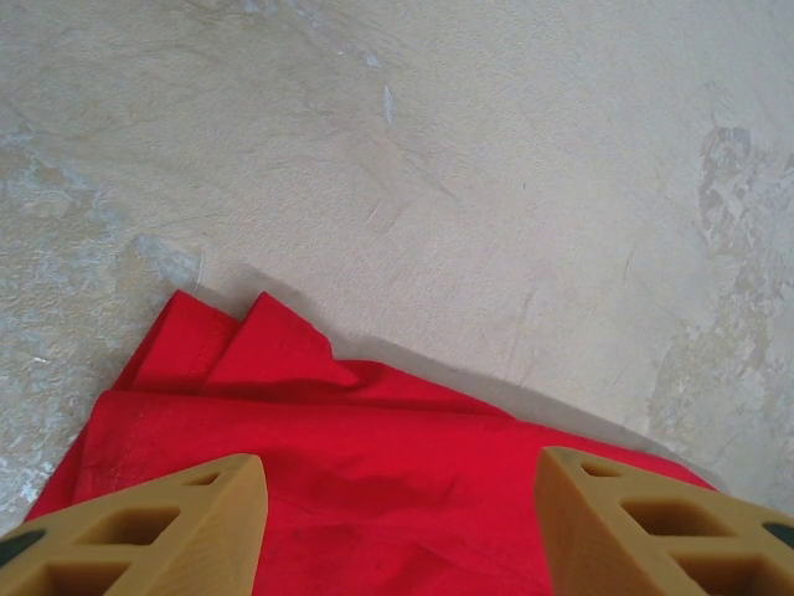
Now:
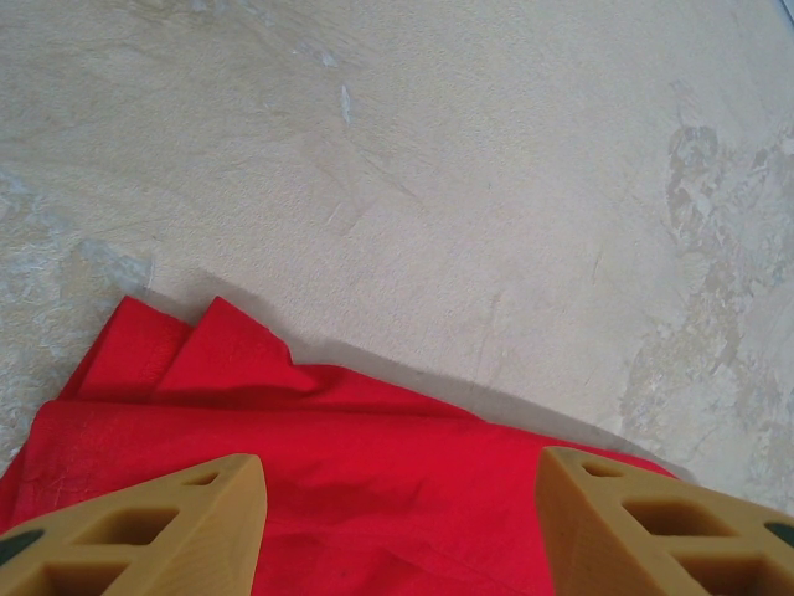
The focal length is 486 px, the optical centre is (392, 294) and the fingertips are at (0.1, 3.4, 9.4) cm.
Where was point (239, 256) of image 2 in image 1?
[284, 253]
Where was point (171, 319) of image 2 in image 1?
[220, 314]
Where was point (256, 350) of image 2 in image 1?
[300, 345]
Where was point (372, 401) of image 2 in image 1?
[409, 397]
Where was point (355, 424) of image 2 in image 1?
[394, 419]
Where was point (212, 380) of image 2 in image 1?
[259, 374]
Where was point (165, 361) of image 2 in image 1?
[215, 355]
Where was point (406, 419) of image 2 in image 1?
[442, 415]
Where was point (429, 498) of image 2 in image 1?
[463, 493]
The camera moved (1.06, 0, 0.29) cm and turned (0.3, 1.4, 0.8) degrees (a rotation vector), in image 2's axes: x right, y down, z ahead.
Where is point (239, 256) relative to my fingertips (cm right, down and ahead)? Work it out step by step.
Match in image 1: (284, 253)
Lens distortion: small
Without the rotation = (284, 253) rotated by (-0.3, -1.4, -0.8) degrees = (271, 257)
Shift in x = 271 - 239 = 32 px
Pixels from centre = 271 - 392 = -121 px
Depth = (focal length * move right - pixels from centre * move ahead) / shift = (486 * 1.06 - (-121) * 0.29) / 32 = (515.16 - (-35.09)) / 32 = 550.25 / 32 = 17.2 cm
Right of the camera = (x - centre x) * depth / focal length = (239 - 392) * 17.2 / 486 = -5.4 cm
Down from the camera = (y - centre y) * depth / focal length = (256 - 294) * 17.2 / 486 = -1.3 cm
From the fingertips = (right, down, depth) - fingertips = (-5.4, -1.3, 17.2) - (0.1, 3.4, 9.4) = (-5.5, -4.7, 7.8) cm
Between the fingers? no
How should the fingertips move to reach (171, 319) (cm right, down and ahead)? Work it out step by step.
Match in image 1: (220, 314)
Lens distortion: small
Without the rotation = (220, 314) rotated by (-0.3, -1.4, -0.8) degrees = (207, 319)
Shift in x = 207 - 171 = 36 px
Pixels from centre = 207 - 392 = -185 px
Depth = (focal length * move right - pixels from centre * move ahead) / shift = (486 * 1.06 - (-185) * 0.29) / 36 = (515.16 - (-53.65)) / 36 = 568.81 / 36 = 15.8 cm
Right of the camera = (x - centre x) * depth / focal length = (171 - 392) * 15.8 / 486 = -7.2 cm
Down from the camera = (y - centre y) * depth / focal length = (319 - 294) * 15.8 / 486 = 0.8 cm
From the fingertips = (right, down, depth) - fingertips = (-7.2, 0.8, 15.8) - (0.1, 3.4, 9.4) = (-7.3, -2.6, 6.4) cm
Between the fingers? no
